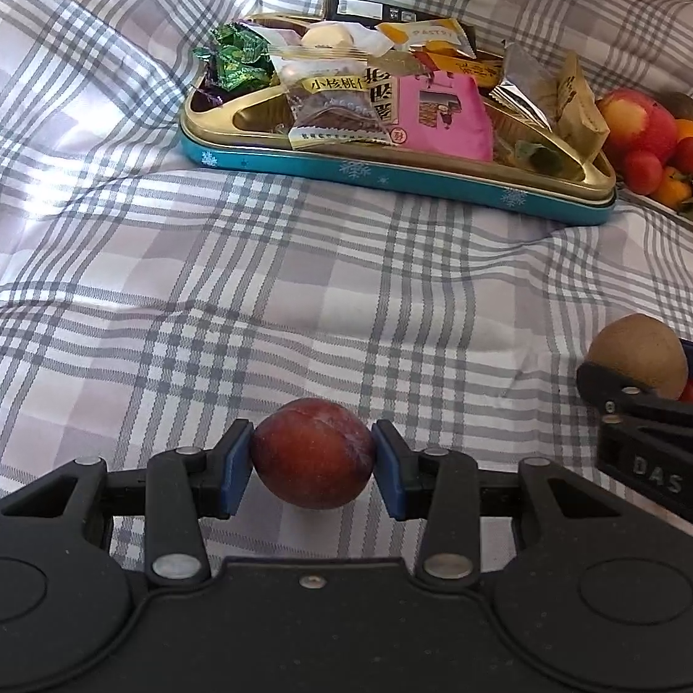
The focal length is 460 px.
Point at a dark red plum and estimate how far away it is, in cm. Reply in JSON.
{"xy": [311, 451], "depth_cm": 12.7}
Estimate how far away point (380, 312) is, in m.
0.219
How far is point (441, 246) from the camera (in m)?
0.249
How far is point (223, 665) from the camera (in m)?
0.042
